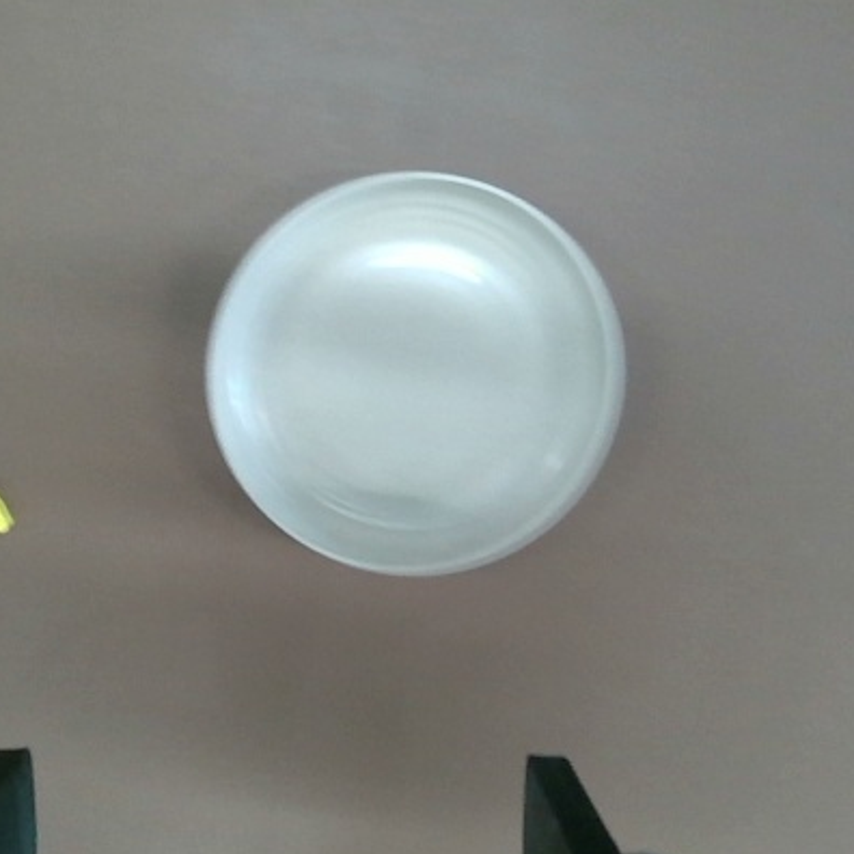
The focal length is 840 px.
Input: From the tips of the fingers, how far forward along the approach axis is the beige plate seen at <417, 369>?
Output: 270 mm
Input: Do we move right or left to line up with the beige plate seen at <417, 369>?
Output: right
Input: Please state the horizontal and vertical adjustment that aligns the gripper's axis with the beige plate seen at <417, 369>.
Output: right by 51 mm / up by 79 mm
